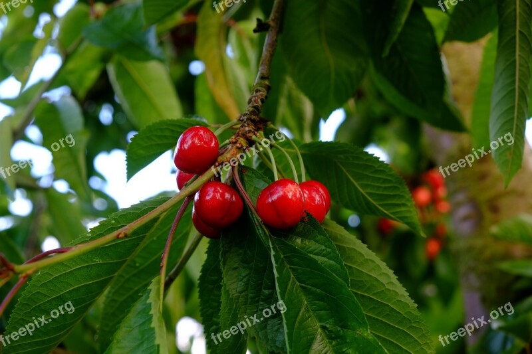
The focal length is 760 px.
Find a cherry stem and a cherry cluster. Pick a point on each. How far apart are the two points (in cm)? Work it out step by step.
Cherry stem: pixel (169, 243), depth ~ 33.9 cm
Cherry cluster: pixel (229, 202), depth ~ 33.9 cm
Offset across the image ~ 3.3 cm
Depth offset = 33.9 - 33.9 = 0.0 cm
Straight-line distance = sqrt(offset across the image**2 + depth offset**2) = sqrt(3.3**2 + 0.0**2) = 3.3 cm
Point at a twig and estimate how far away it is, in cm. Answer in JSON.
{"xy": [183, 261], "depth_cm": 38.1}
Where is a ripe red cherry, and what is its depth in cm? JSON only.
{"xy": [218, 204], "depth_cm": 33.5}
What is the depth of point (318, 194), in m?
0.363
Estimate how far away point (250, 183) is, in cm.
35.6
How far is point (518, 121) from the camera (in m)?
0.373
